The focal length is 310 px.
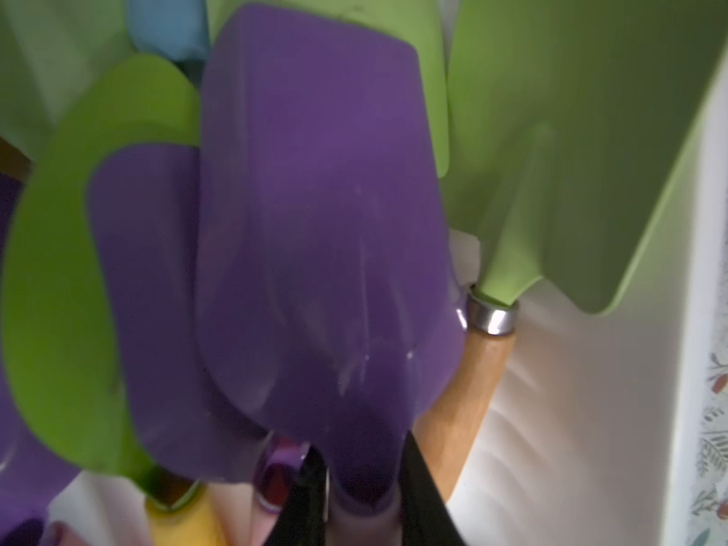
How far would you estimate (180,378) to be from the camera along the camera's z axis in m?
0.068

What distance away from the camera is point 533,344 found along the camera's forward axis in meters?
0.099

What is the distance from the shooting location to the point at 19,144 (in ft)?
0.242

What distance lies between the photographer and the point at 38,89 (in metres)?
0.074

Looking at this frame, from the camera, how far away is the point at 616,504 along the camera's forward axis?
0.258 feet

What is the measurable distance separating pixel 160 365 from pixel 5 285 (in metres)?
0.039

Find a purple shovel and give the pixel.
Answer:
(326, 237)

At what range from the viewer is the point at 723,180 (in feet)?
0.172

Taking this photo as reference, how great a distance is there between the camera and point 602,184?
0.066m

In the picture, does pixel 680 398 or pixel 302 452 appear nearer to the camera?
pixel 680 398

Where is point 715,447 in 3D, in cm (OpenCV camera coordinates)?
(18.7, 8.7, 16.5)

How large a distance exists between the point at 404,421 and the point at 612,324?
0.053 m

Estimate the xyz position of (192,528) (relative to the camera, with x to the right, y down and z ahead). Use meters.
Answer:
(-0.052, 0.072, 0.091)

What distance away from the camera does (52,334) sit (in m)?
0.070

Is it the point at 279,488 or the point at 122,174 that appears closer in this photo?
the point at 122,174

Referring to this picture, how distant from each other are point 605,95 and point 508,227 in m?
0.034

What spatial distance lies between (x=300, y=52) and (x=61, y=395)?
0.309ft
